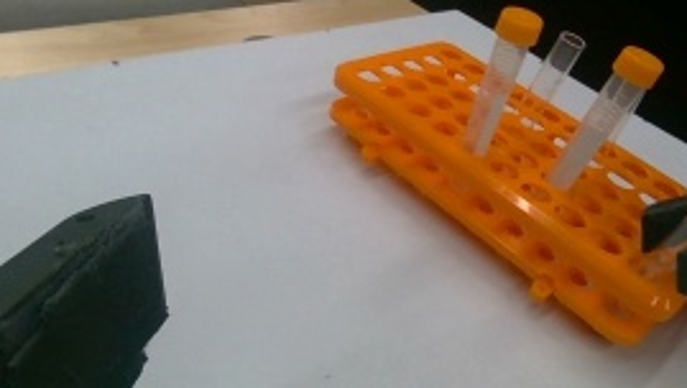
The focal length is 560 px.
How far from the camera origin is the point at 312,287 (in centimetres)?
28.2

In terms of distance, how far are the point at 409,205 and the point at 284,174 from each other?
0.080 m

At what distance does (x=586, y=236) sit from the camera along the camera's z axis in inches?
10.90

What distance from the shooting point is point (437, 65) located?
403mm

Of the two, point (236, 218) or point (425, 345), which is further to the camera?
point (236, 218)

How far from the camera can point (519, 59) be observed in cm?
27.4

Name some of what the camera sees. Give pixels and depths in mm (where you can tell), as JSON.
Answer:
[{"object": "orange rack", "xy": [499, 205], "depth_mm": 300}, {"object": "uncapped clear tube", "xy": [555, 62]}]

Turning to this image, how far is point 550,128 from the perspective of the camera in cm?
36.0

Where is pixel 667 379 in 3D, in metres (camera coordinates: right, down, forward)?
(0.170, 0.097, 0.278)

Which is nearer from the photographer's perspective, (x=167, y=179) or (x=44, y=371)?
(x=44, y=371)

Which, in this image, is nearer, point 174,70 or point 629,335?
point 629,335

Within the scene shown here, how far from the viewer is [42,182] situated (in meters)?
0.302

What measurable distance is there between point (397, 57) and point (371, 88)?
0.182 ft

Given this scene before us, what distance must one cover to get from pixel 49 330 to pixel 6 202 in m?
0.258

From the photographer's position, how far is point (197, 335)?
248mm

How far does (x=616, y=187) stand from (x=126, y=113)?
0.307 m

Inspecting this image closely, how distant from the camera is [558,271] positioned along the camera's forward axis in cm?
29.3

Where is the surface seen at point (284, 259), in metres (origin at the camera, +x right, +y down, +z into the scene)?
(-0.030, 0.034, 0.293)
